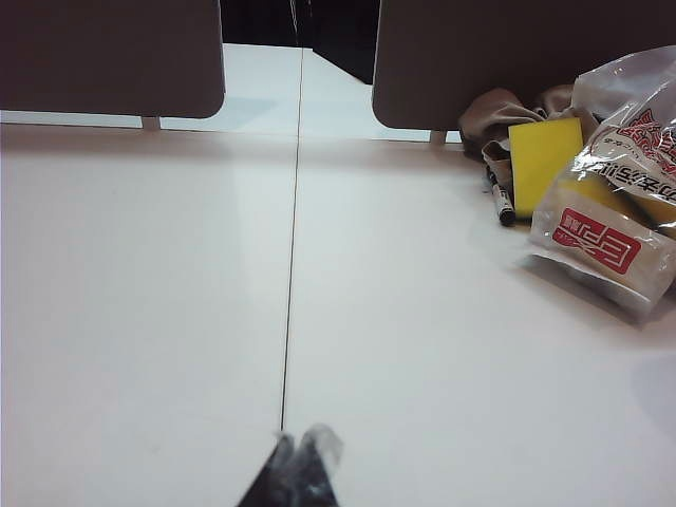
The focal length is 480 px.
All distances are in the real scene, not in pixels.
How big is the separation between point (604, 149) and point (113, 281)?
411mm

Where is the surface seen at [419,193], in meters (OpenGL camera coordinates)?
(0.087, 0.066, -0.548)

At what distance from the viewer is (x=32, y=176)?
51.1cm

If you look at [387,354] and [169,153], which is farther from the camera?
[169,153]

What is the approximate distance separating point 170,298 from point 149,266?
1.92 inches

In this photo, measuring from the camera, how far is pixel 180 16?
22.71 inches

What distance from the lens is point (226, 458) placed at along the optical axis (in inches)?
9.67

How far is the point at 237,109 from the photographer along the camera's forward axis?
77.8 cm

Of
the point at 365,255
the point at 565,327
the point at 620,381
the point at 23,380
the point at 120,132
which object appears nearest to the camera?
the point at 23,380

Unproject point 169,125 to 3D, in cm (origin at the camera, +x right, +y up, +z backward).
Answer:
(-24.7, 17.9, -68.2)

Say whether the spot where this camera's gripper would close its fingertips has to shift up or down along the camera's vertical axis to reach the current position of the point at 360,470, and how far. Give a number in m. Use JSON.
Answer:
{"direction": "down", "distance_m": 0.074}

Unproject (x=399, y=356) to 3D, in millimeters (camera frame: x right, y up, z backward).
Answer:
(37, -69, -319)

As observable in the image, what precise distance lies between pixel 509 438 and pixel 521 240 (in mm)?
245

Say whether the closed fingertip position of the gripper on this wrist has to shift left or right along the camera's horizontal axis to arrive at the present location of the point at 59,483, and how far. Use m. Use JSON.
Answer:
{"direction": "left", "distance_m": 0.126}

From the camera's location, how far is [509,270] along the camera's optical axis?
1.381 ft

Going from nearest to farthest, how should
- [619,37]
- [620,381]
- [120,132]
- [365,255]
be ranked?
[620,381]
[365,255]
[619,37]
[120,132]

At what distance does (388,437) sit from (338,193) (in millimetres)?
316

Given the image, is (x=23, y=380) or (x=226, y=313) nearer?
(x=23, y=380)

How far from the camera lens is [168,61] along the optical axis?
1.987 feet

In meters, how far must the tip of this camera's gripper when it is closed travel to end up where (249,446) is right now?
0.175

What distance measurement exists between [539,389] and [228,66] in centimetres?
97.7

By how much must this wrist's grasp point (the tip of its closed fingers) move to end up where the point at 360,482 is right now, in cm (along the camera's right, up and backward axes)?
(1.7, -7.7, -14.4)

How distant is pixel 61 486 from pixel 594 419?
288 millimetres

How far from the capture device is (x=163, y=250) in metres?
0.406

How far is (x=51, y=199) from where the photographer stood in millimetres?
472

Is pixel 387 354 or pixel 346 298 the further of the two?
pixel 346 298

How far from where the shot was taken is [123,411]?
26.6 centimetres
